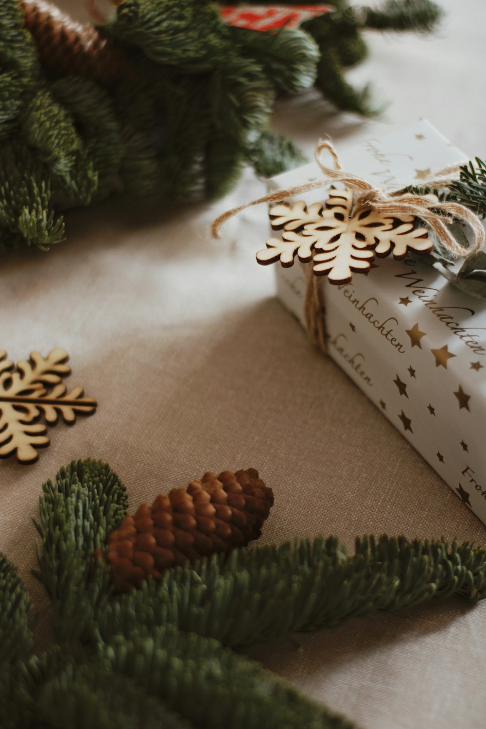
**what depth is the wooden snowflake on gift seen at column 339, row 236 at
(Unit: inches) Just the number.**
17.3

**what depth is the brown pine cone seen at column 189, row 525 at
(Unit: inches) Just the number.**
15.2

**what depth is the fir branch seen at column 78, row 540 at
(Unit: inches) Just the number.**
15.3

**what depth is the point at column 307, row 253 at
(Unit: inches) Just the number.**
17.1

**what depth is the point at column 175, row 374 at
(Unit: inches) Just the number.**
19.7

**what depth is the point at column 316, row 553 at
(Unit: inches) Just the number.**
15.0

